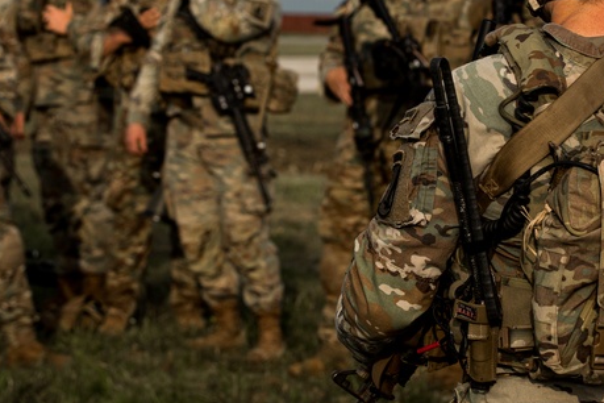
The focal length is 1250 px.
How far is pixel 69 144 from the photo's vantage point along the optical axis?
9735mm

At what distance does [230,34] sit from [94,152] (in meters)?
2.27

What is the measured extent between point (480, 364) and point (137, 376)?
5.06m

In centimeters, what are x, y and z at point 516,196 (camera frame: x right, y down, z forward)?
(47, -1, 269)

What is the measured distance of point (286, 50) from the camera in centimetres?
4675

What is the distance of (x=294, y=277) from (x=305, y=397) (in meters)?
3.19

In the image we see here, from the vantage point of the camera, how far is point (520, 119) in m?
2.68

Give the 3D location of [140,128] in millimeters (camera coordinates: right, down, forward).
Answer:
(-1079, -489, 8356)

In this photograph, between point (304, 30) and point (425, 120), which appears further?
point (304, 30)

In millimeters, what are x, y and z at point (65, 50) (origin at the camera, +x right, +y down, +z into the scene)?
(-1861, -1186, 9828)

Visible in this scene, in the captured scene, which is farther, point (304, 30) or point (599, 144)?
point (304, 30)

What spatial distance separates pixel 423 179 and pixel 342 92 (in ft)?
17.0

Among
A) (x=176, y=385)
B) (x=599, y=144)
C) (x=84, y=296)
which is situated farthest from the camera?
(x=84, y=296)

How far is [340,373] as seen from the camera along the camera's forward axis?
3309 mm

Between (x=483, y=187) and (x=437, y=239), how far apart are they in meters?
0.15

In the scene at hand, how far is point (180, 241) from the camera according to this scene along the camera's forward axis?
848 centimetres

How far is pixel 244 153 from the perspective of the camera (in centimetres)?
806

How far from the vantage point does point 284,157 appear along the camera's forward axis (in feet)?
58.8

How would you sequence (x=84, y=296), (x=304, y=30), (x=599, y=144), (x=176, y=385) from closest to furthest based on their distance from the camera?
(x=599, y=144) → (x=176, y=385) → (x=84, y=296) → (x=304, y=30)

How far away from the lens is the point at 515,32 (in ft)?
9.08

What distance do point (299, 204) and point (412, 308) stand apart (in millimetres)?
10827

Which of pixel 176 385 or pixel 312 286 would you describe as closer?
pixel 176 385

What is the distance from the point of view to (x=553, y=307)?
8.77 ft
